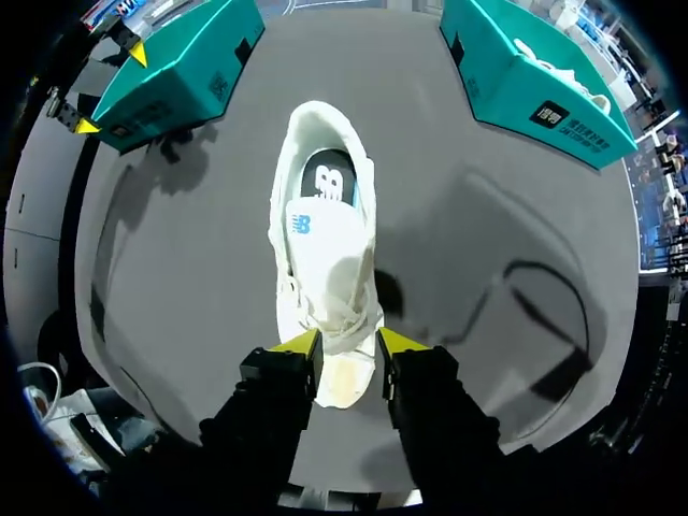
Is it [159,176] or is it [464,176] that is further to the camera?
[159,176]

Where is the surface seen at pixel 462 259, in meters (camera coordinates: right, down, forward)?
(0.136, 0.014, 0.249)

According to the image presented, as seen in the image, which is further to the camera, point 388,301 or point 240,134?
point 240,134

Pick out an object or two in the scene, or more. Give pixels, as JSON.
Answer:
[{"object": "dark insole", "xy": [325, 181]}, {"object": "padded tongue", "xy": [319, 230]}]

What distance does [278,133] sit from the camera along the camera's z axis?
10.98 inches

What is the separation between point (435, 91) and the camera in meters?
0.273

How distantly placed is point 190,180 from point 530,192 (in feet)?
1.688

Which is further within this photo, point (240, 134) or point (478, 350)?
point (240, 134)

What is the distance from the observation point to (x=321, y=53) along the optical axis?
0.293 meters

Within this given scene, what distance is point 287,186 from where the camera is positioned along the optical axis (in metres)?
0.189

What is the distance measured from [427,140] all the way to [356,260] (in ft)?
0.716

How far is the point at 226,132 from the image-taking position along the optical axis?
0.286 m

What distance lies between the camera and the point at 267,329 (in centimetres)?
25.3

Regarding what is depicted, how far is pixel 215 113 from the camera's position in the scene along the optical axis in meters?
0.277

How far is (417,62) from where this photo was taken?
281mm

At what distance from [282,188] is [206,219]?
0.168 m

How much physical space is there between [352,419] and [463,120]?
440 mm

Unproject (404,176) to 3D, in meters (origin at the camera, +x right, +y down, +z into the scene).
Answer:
(0.067, -0.086, 0.262)
